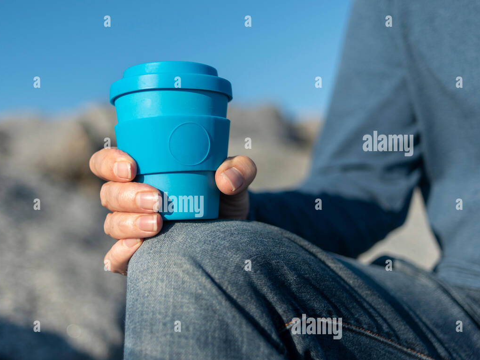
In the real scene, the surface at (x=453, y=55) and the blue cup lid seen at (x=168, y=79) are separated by 0.315 m, point to point.
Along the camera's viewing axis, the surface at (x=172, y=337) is 0.354 m out.
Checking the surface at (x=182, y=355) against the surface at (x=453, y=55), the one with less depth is the surface at (x=182, y=355).
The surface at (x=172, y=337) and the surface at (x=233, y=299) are 0.046 m apart.
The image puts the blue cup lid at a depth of 0.412 m.
